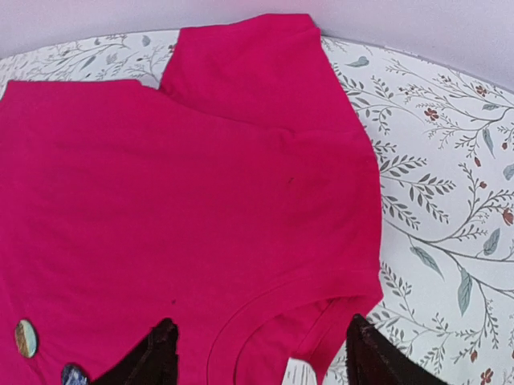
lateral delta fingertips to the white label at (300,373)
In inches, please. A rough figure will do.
right 1

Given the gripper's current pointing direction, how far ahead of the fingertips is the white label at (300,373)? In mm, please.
31

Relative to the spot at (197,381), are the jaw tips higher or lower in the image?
higher

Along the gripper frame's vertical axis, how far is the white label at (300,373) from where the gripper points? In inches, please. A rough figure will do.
down 4

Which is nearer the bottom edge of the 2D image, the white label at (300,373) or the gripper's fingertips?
the white label at (300,373)

